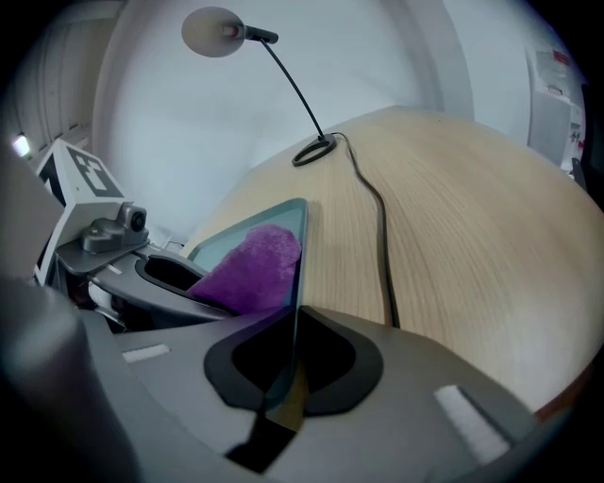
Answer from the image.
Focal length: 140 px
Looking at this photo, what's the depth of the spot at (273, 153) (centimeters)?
80.3

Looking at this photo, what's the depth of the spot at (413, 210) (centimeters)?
10.5

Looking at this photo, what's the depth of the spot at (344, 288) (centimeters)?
9.8

